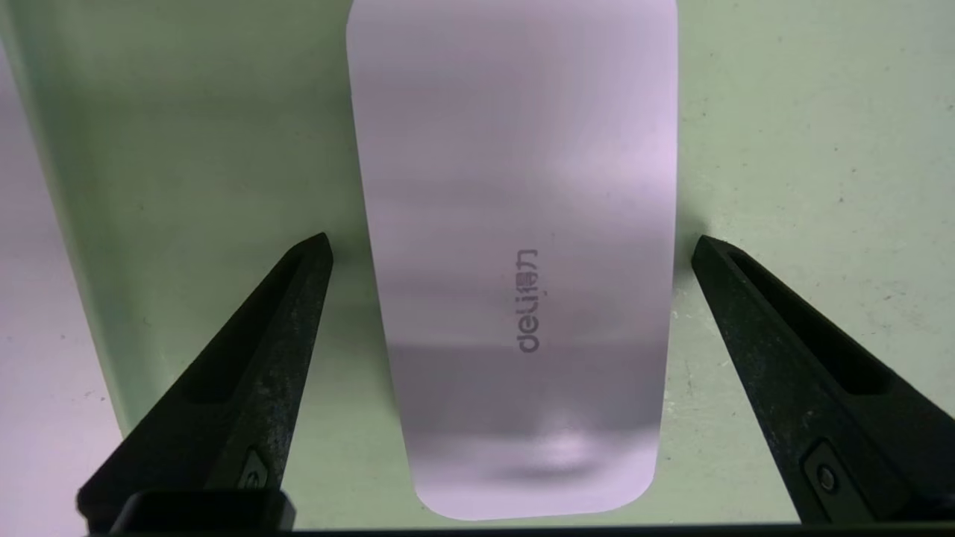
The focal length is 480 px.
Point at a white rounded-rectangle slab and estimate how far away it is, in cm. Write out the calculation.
Position in the image: (515, 90)
Endpoints: (374, 259), (672, 259)
Size in pixels = 672 − 374 = 298 px
Real size ≈ 5.9 cm
Distance from the camera = focal length × real size ÷ size in pixels = 480 × 5.9 ÷ 298 = 9.5 cm
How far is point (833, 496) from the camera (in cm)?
7.2
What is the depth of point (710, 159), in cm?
11.9
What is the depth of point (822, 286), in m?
0.130
